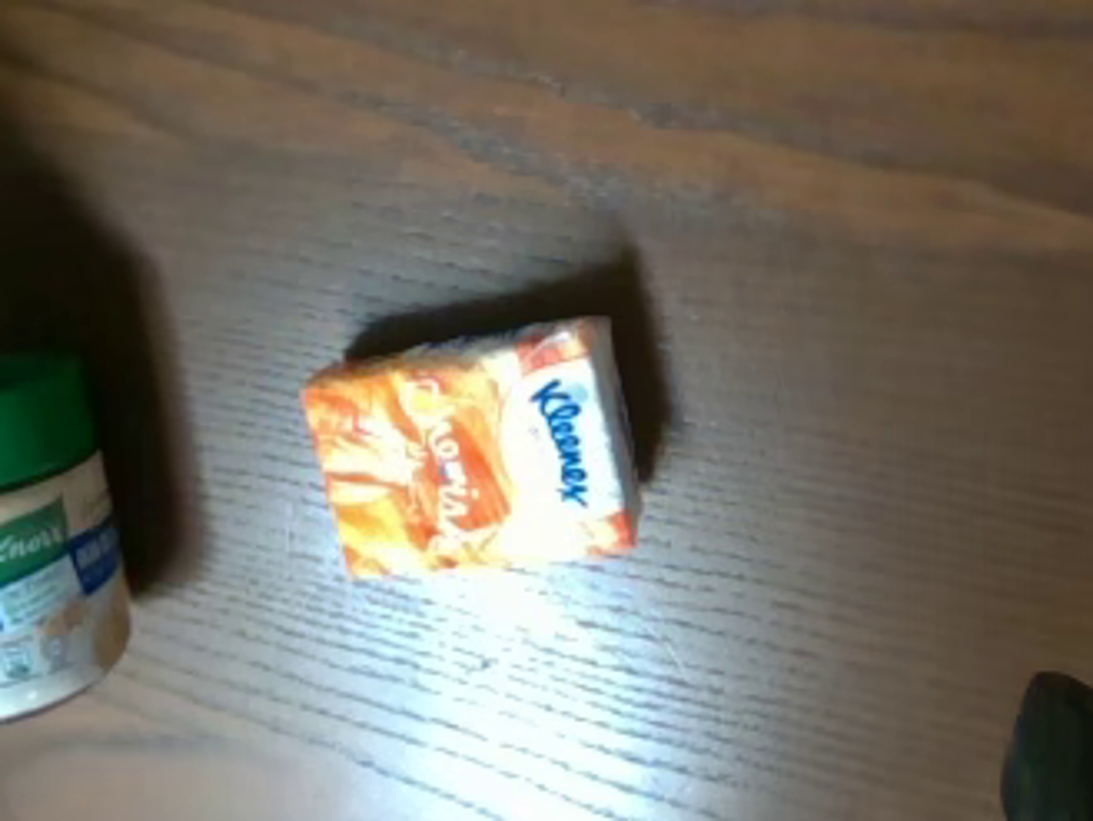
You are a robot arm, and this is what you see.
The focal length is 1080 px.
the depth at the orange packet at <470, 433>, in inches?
9.7
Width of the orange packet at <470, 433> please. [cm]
5.2
